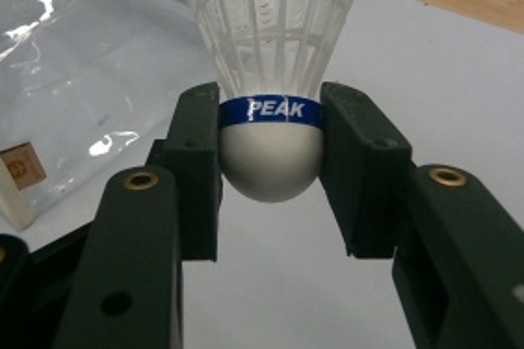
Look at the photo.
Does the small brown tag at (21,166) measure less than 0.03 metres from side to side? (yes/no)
Yes
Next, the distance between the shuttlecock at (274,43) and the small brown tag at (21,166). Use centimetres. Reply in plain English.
Measured in 3D, the distance from the shuttlecock at (274,43) to the small brown tag at (21,166) is 20.1 centimetres.
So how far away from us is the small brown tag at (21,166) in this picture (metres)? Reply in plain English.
The distance from the camera to the small brown tag at (21,166) is 0.237 metres.
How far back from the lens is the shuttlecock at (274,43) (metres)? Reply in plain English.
Seen from the camera, the shuttlecock at (274,43) lies at a depth of 0.097 metres.
